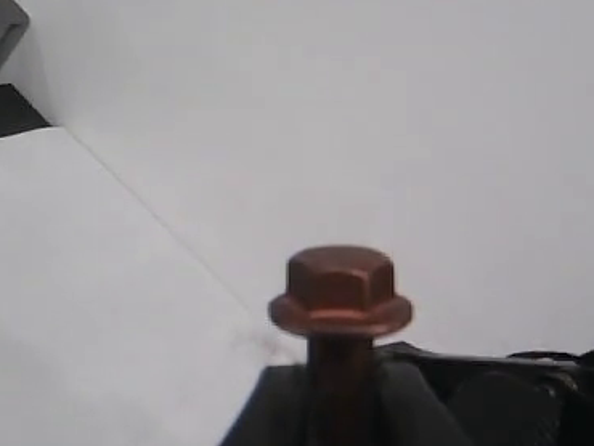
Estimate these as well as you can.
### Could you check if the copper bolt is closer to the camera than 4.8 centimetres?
no

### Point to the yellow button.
no yellow button visible

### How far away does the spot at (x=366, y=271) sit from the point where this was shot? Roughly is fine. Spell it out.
ten centimetres

